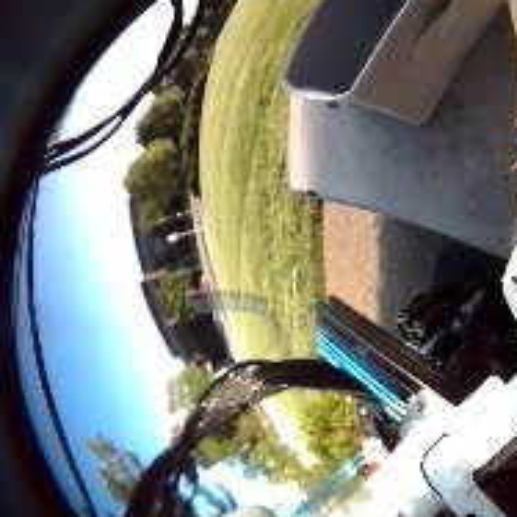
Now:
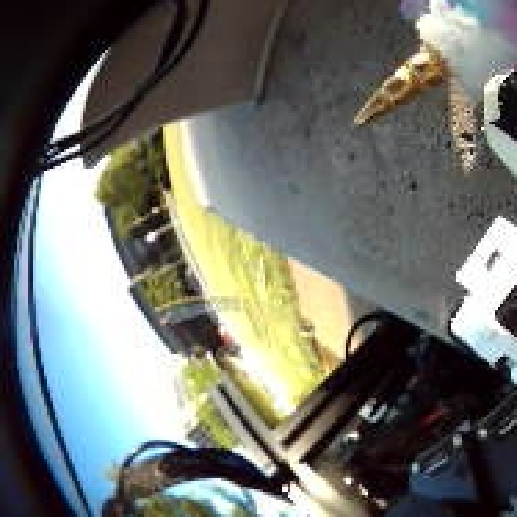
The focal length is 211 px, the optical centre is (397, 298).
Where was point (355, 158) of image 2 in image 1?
[482, 163]
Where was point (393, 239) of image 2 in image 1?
[494, 198]
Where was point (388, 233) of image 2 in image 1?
[492, 195]
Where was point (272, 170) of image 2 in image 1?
[420, 162]
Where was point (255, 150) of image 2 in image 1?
[407, 149]
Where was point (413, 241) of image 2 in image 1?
[503, 198]
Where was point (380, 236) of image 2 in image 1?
[487, 197]
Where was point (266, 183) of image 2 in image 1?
[411, 169]
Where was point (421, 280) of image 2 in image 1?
[505, 217]
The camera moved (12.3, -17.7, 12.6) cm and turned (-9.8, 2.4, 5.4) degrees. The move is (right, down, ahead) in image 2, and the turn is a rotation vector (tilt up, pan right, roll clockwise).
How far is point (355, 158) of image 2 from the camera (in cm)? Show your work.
Match in image 1: (482, 163)
Lens distortion: too large to triangulate
Depth ≈ 11.6 cm
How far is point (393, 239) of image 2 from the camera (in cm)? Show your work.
Match in image 1: (494, 198)
Lens distortion: too large to triangulate
Depth ≈ 13.9 cm
